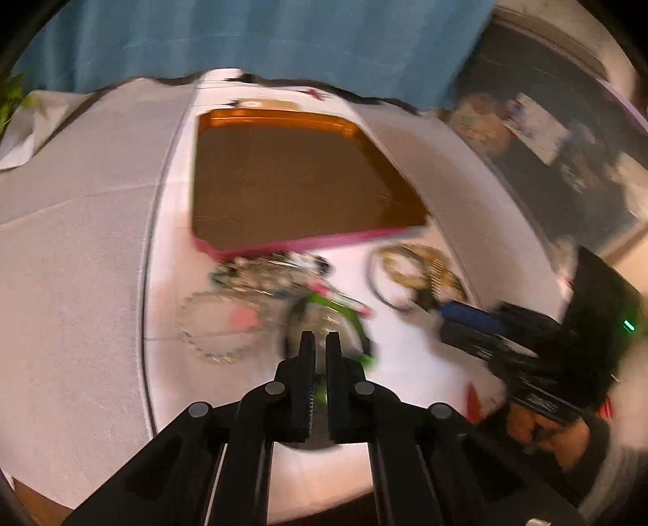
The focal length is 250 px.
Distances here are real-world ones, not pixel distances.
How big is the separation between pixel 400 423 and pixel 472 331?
4.56 inches

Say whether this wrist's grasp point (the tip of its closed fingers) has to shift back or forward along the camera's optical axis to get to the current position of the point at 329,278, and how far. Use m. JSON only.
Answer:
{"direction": "forward", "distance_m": 0.076}

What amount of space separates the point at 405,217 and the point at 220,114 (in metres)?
0.294

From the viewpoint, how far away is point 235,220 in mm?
212

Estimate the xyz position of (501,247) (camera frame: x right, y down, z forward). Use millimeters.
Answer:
(290, -44, 327)

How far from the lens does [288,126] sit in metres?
0.330

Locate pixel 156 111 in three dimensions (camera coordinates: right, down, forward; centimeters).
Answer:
(-27.8, -27.4, 28.0)

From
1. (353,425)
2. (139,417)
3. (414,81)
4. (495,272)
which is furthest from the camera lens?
(414,81)

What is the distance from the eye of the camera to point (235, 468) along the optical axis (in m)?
0.046

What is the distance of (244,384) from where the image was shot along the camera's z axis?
0.147m

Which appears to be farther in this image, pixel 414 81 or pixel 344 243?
pixel 414 81

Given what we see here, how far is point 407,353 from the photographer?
0.191m

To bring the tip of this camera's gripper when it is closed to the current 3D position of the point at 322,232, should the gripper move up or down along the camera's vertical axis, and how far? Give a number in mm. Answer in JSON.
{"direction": "up", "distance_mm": 74}

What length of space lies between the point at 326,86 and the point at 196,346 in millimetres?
603

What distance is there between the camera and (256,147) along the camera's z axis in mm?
281

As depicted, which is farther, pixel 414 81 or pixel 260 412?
pixel 414 81

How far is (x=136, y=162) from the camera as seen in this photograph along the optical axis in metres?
0.216

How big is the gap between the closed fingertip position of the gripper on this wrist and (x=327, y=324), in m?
0.050

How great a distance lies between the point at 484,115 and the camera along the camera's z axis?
461 mm

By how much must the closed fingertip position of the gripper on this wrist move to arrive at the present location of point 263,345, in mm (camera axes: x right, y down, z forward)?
(-40, 14, 34)

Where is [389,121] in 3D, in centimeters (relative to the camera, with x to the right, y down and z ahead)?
(14.6, -33.3, 45.6)

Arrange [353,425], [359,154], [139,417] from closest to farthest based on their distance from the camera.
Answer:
[353,425], [139,417], [359,154]

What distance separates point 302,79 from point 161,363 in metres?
0.559

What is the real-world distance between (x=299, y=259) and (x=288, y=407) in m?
0.137

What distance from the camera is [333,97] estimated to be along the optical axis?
0.454 metres

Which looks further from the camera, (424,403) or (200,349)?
(424,403)

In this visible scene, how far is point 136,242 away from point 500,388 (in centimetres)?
38.4
